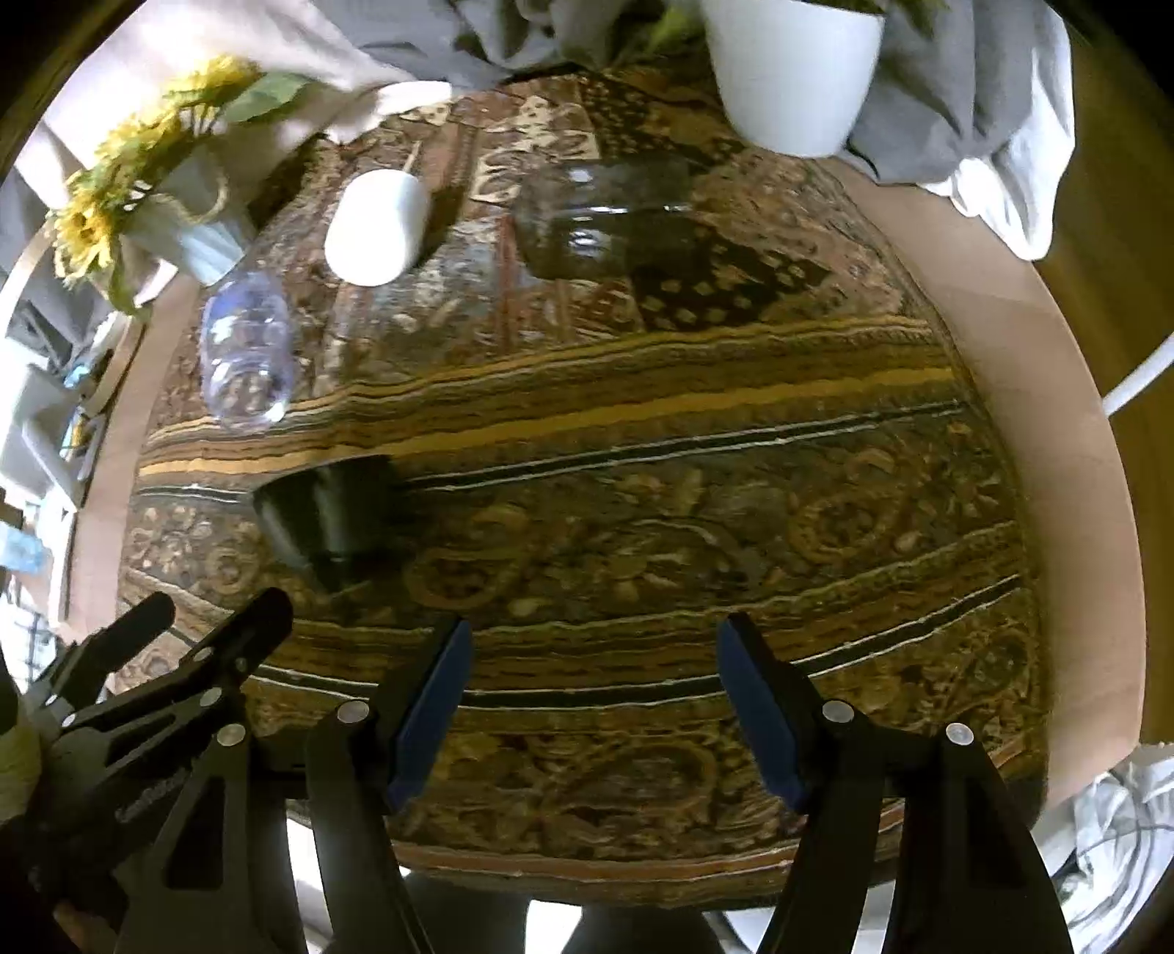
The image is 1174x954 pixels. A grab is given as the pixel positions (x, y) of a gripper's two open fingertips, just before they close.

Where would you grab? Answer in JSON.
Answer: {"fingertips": [[266, 550], [411, 513]]}

